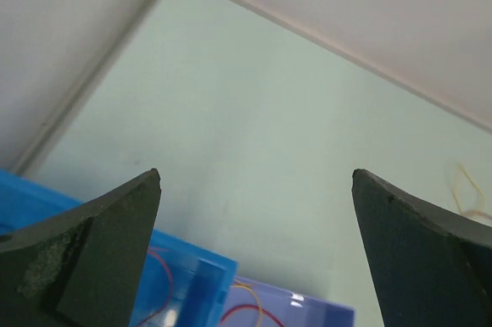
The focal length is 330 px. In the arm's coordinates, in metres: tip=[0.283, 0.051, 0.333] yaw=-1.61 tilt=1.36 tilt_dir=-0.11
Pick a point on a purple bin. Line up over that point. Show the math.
Purple bin: at (309, 317)
Where the gripper would land: (191, 246)
Error right in the picture ≈ 0.178 m
Error up in the picture ≈ -0.069 m
Picture right, in the arm's axes = (cos(yaw), sin(yaw)) = (cos(-1.61), sin(-1.61)) = (-0.039, -0.999)
Picture up, in the arm's axes = (-sin(yaw), cos(yaw)) = (0.999, -0.039)
Move = error right × picture right + error up × picture up = 0.178 × (-0.039, -0.999) + (-0.069) × (0.999, -0.039) = (-0.076, -0.175) m
Goal = tip + move = (0.283, 0.051) + (-0.076, -0.175) = (0.207, -0.124) m
Length of the move = √((-0.076)² + (-0.175)²) = 0.191 m
Lined up to begin with (within 0.02 m)? 0.191 ≥ 0.02, so no
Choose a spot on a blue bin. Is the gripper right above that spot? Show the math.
Blue bin: at (16, 202)
Where the gripper would land: (191, 246)
Error right in the picture ≈ -0.181 m
Error up in the picture ≈ 0.044 m
Picture right, in the arm's axes = (cos(yaw), sin(yaw)) = (cos(-1.61), sin(-1.61)) = (-0.039, -0.999)
Picture up, in the arm's axes = (-sin(yaw), cos(yaw)) = (0.999, -0.039)
Move = error right × picture right + error up × picture up = -0.181 × (-0.039, -0.999) + 0.044 × (0.999, -0.039) = (0.051, 0.179) m
Goal = tip + move = (0.283, 0.051) + (0.051, 0.179) = (0.334, 0.230) m
Length of the move = √(0.051² + 0.179²) = 0.186 m
Lined up (within 0.02 m)? 0.186 ≥ 0.02, so no
